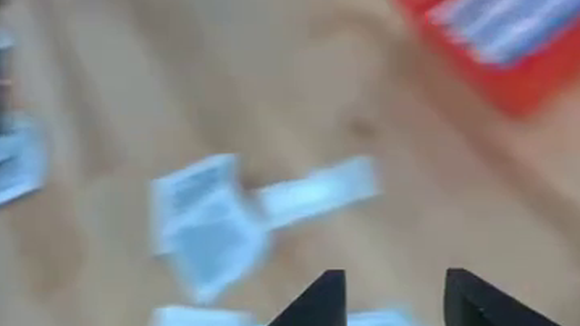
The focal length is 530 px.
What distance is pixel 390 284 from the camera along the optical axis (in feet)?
0.763

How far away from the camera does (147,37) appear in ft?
1.261

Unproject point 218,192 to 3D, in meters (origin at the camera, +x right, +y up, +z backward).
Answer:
(-0.038, -0.017, -0.296)

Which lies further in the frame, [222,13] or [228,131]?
[222,13]

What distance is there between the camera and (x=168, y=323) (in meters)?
0.271

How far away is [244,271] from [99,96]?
0.591ft

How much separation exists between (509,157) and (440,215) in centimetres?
4.3

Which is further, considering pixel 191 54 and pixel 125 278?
pixel 191 54

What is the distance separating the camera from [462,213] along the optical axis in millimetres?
234

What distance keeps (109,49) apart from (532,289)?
0.323m

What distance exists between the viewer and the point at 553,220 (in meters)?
0.216

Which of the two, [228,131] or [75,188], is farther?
[75,188]

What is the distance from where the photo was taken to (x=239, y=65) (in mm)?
337

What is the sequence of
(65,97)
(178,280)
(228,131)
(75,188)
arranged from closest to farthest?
1. (178,280)
2. (228,131)
3. (75,188)
4. (65,97)

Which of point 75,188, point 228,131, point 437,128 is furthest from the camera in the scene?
point 75,188

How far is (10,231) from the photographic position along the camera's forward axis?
350mm

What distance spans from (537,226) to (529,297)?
32 mm

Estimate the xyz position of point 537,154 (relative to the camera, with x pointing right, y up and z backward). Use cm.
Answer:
(11.4, 0.4, -23.3)

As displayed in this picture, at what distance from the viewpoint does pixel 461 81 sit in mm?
267

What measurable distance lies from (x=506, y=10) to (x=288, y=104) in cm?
12.8

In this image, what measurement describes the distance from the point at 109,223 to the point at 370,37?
18.6cm

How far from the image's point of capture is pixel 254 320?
0.827 ft

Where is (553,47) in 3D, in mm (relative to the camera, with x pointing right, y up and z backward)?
(103, 45, -199)
